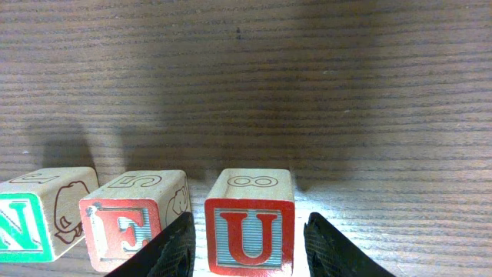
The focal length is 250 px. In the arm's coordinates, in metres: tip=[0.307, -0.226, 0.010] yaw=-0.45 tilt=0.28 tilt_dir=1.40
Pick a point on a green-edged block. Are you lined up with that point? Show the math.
Green-edged block: at (24, 243)
Spot straight below the gripper: (245, 227)
Error right in the picture ~ -0.084 m
Error up in the picture ~ -0.007 m
Picture right, in the arm's axes = (cos(yaw), sin(yaw)) = (cos(-0.45), sin(-0.45)) = (0.900, -0.435)
Picture up, in the arm's axes = (-sin(yaw), cos(yaw)) = (0.435, 0.900)
Move = error right * picture right + error up * picture up = -0.084 * (0.900, -0.435) + (-0.007) * (0.435, 0.900) = (-0.079, 0.030) m
Goal = tip + move = (0.307, -0.226) + (-0.079, 0.030) = (0.228, -0.196) m
Distance to move = sqrt((-0.079)**2 + 0.030**2) = 0.085 m
Lined up (within 0.02 m)? 0.085 >= 0.02, so no
